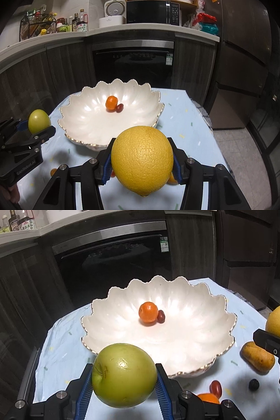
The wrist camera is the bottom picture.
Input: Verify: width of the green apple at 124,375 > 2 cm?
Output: yes
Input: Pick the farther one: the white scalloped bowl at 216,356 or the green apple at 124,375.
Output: the white scalloped bowl
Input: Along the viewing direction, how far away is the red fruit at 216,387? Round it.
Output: 17 cm
